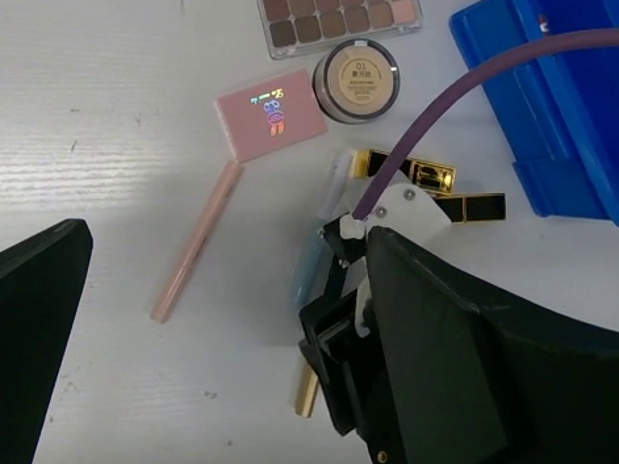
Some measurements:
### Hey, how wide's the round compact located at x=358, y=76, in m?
Approximately 0.066 metres.

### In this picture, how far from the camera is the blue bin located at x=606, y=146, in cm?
Approximately 44.4 centimetres.

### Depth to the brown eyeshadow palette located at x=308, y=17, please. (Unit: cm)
Approximately 40.3 centimetres.

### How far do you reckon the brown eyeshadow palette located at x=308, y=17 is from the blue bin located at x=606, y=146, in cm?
Approximately 28.5 centimetres.

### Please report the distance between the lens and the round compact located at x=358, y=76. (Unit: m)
Approximately 0.388 metres.

